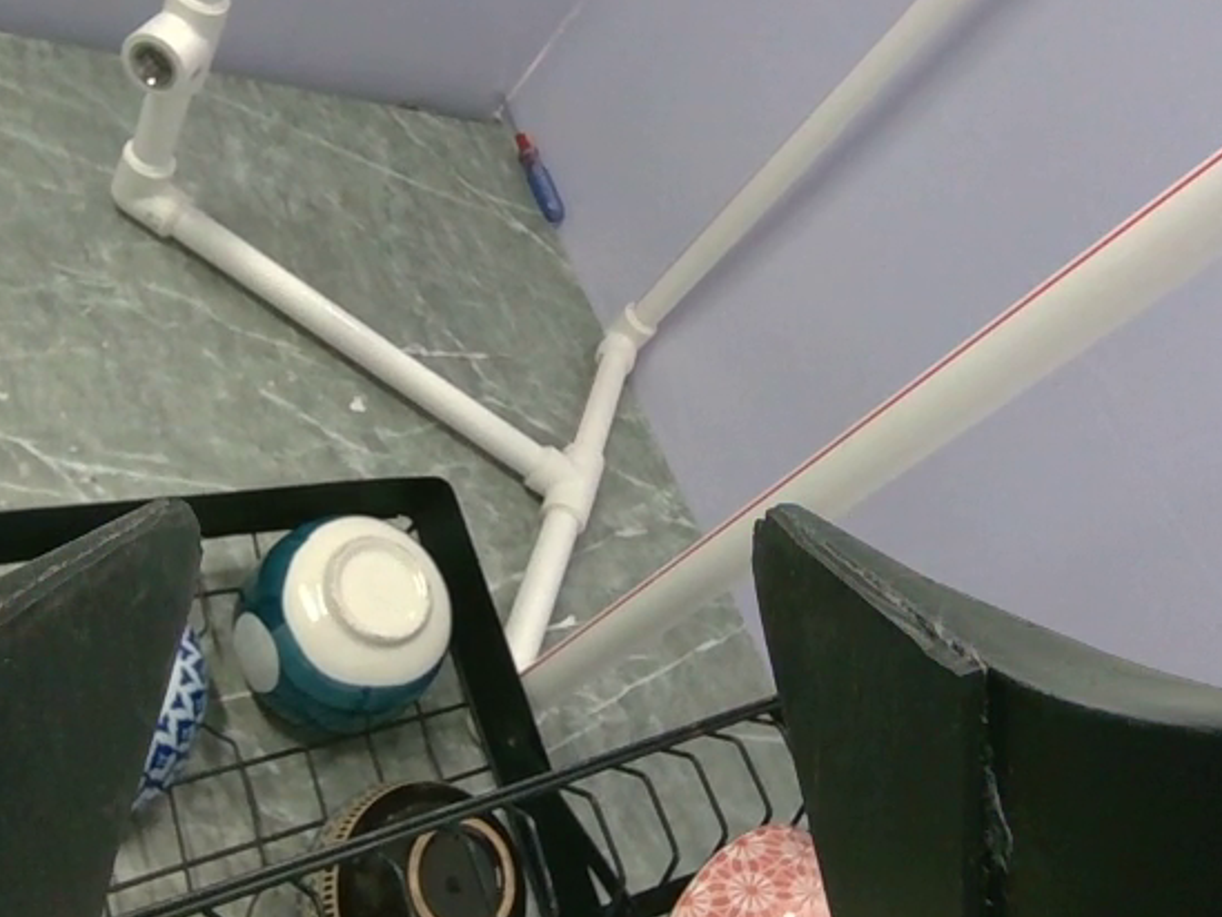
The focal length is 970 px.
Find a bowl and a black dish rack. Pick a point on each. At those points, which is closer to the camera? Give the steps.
Bowl: pixel (339, 624), depth ≈ 46.9 cm
Black dish rack: pixel (622, 820), depth ≈ 59.3 cm
Depths: 46.9 < 59.3
Answer: bowl
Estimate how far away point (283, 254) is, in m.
0.71
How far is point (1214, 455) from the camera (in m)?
0.53
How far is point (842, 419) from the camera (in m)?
0.69
